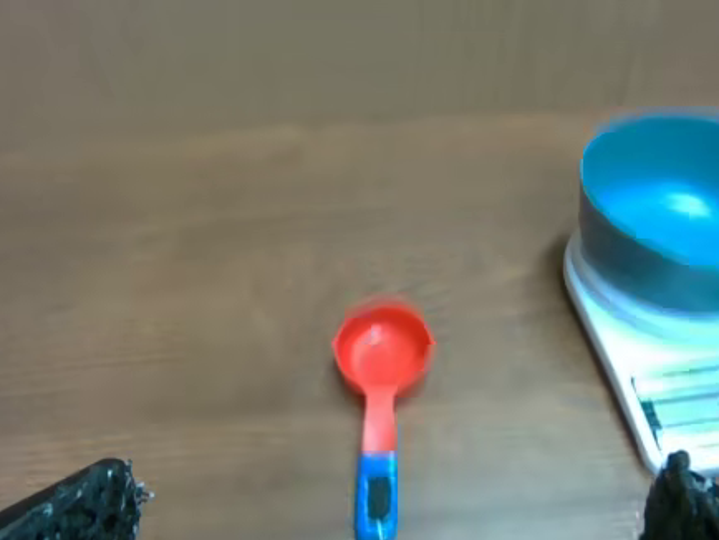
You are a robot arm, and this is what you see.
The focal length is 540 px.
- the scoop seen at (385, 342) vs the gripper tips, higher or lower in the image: higher
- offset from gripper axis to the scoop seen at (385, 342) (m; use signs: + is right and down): -0.010, 0.119
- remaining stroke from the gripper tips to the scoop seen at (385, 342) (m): 0.252
